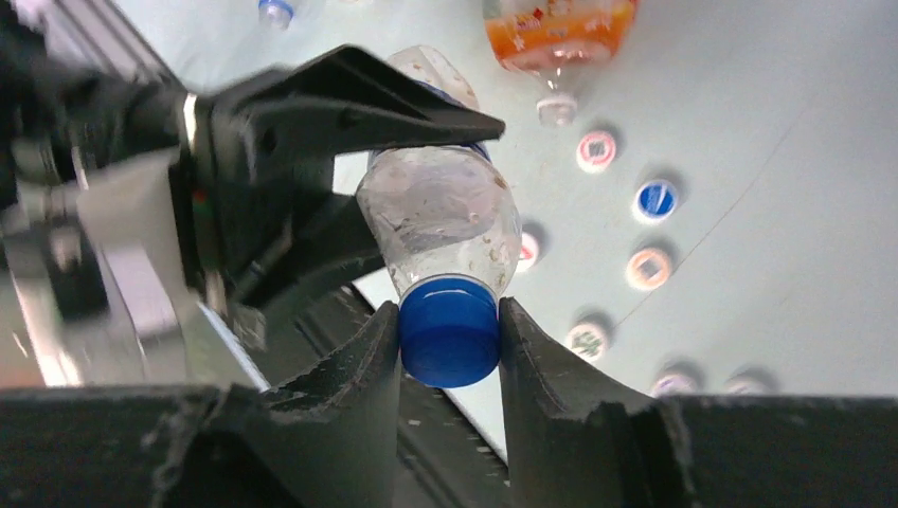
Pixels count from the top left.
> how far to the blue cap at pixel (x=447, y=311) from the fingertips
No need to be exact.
about 3 centimetres
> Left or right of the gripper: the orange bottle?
right
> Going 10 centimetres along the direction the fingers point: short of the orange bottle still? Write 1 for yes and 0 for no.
1
